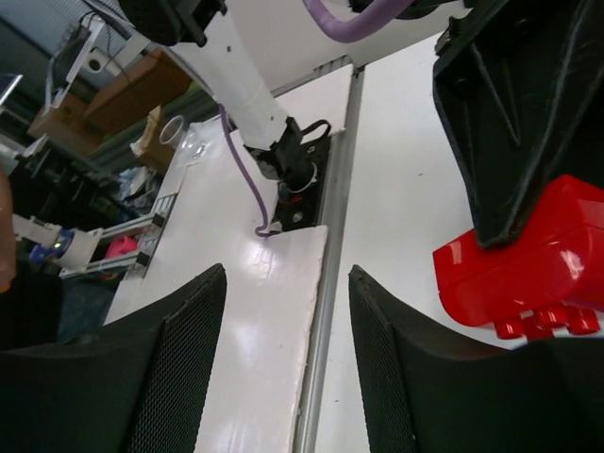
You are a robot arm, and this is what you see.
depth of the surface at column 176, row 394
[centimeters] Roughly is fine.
Roughly 9 cm.
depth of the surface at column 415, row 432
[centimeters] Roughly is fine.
Roughly 7 cm.
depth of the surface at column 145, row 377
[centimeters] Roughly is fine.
Roughly 8 cm.
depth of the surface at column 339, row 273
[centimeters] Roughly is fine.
Roughly 54 cm.
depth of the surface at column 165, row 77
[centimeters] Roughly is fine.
Roughly 352 cm.
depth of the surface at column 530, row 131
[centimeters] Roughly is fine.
Roughly 12 cm.
